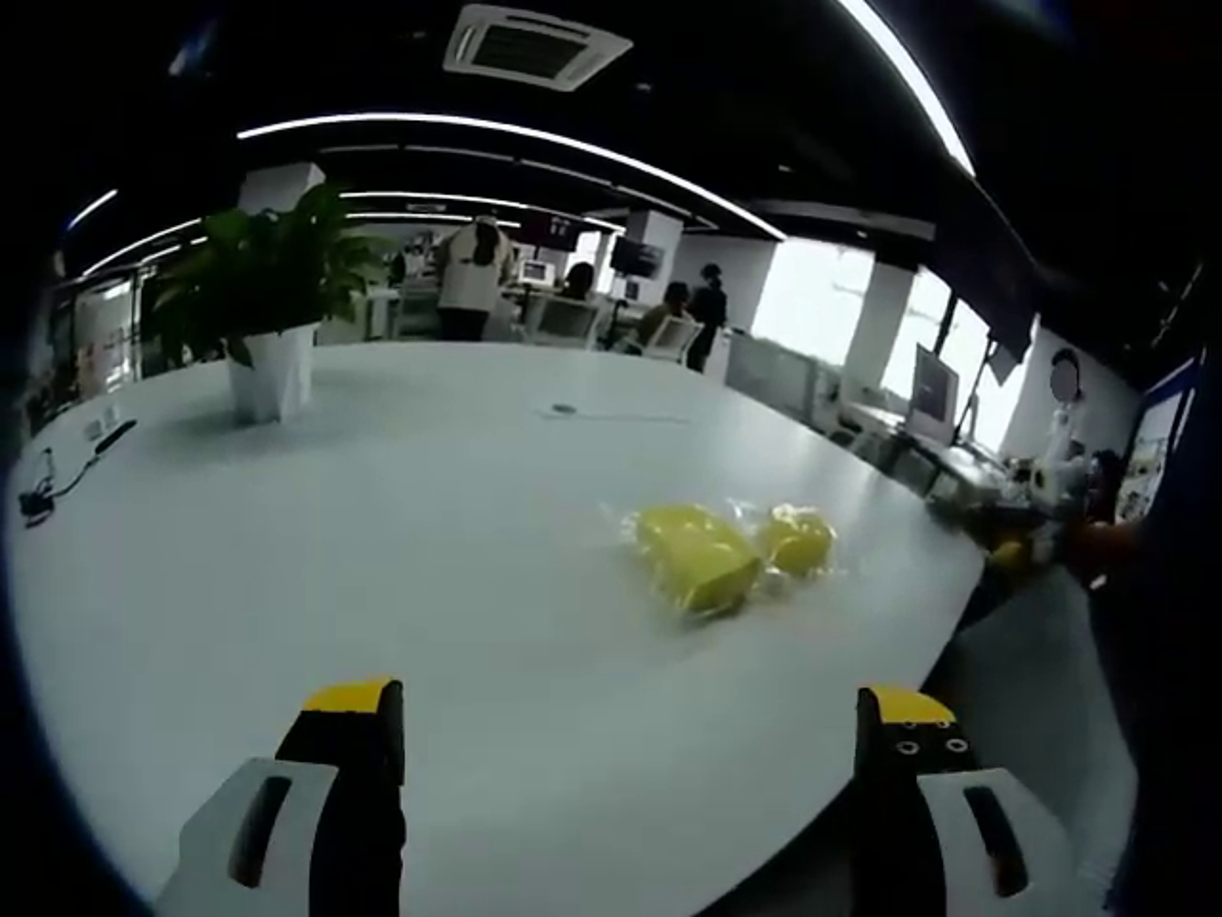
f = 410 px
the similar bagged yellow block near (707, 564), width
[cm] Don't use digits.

Ten centimetres

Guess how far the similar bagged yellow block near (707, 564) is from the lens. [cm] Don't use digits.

Twenty-eight centimetres

